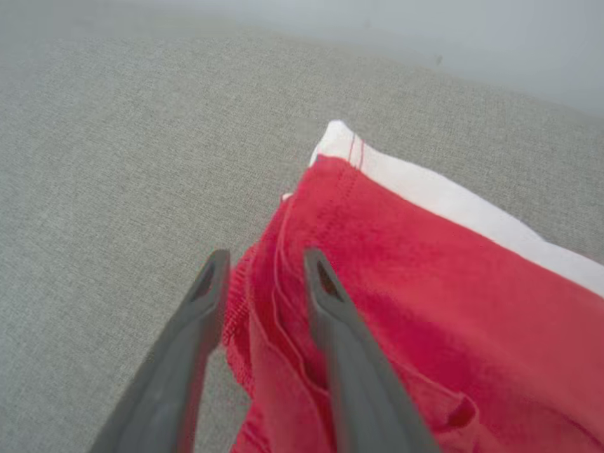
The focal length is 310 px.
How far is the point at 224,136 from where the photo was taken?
20.6cm

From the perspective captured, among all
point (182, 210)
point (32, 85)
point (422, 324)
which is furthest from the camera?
point (32, 85)

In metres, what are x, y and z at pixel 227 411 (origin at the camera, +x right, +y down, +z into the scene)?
(-0.034, 0.085, 0.135)

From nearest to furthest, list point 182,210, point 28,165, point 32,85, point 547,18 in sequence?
point 182,210 → point 28,165 → point 32,85 → point 547,18

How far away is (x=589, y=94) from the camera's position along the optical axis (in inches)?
13.00

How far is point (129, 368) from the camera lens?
0.14 metres

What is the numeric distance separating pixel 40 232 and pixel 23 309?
4.8cm

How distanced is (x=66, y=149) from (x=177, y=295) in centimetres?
14.4

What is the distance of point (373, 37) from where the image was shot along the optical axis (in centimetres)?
38.0

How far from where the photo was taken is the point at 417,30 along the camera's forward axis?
1.167ft

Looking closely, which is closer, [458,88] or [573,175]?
[573,175]

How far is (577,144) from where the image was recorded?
0.647ft

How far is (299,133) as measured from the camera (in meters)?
0.20

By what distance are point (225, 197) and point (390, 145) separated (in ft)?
0.35

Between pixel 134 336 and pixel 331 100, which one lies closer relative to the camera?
pixel 134 336

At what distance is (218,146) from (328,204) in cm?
9.9

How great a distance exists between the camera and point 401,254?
0.453 ft

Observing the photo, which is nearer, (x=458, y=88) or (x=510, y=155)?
(x=510, y=155)

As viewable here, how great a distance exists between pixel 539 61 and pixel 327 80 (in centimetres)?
25.0

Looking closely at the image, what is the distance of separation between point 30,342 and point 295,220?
16.2 centimetres

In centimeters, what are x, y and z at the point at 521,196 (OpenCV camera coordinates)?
(12.0, -1.6, 17.9)

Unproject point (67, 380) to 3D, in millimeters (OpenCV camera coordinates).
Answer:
(-121, 80, 145)

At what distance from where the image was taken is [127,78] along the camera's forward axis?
9.44 inches
